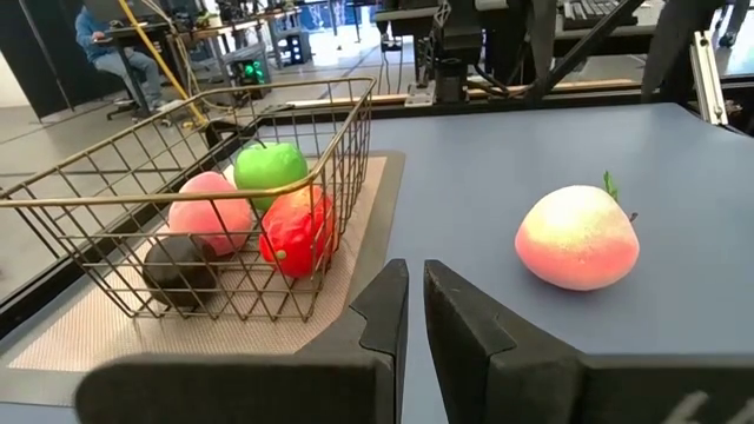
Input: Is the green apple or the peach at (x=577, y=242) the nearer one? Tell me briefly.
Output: Should be the peach.
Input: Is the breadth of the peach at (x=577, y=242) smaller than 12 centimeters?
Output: yes
